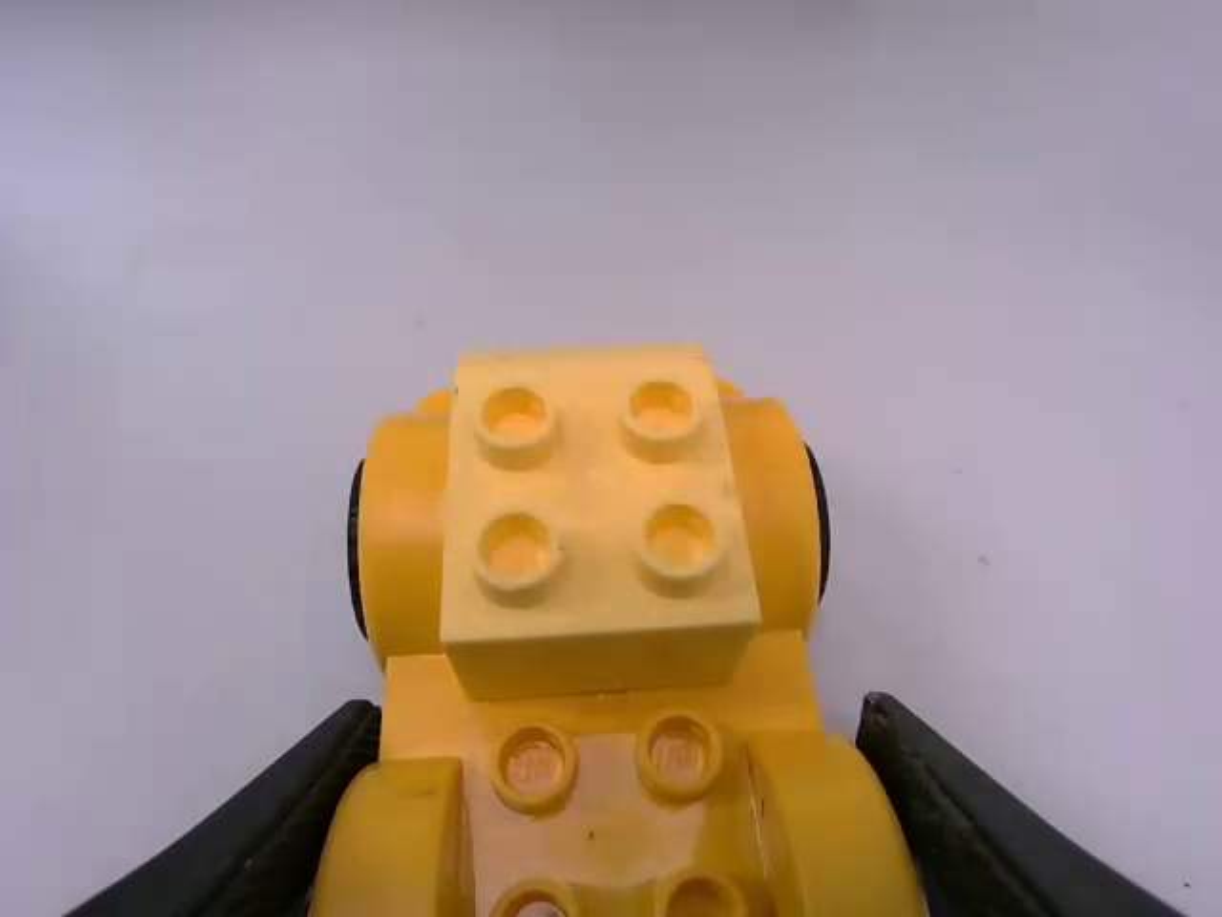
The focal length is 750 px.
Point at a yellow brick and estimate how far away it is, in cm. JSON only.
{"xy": [596, 564], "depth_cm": 7.6}
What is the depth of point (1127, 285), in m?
0.157
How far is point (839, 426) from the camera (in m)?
0.135
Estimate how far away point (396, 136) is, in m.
0.180
